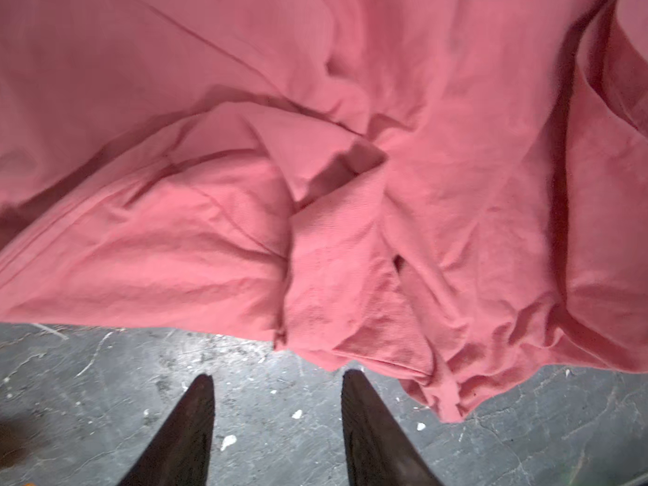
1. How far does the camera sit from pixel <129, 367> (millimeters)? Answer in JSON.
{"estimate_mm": 188}
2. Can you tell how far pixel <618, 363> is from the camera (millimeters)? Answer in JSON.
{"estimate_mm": 257}
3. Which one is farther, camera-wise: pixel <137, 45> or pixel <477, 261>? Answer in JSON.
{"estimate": "pixel <477, 261>"}
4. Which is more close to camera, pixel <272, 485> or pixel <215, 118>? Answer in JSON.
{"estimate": "pixel <215, 118>"}
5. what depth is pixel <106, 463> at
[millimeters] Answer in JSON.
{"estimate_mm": 196}
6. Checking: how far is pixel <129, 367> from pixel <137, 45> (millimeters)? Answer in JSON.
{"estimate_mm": 177}
